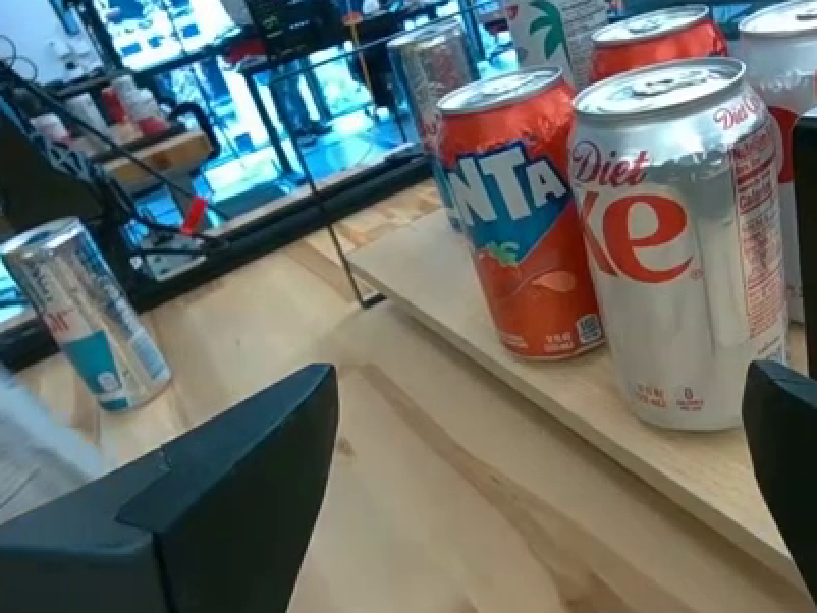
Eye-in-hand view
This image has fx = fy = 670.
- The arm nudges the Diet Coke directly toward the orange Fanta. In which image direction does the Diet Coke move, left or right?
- Left
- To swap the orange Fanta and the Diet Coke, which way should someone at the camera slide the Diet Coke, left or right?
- Left
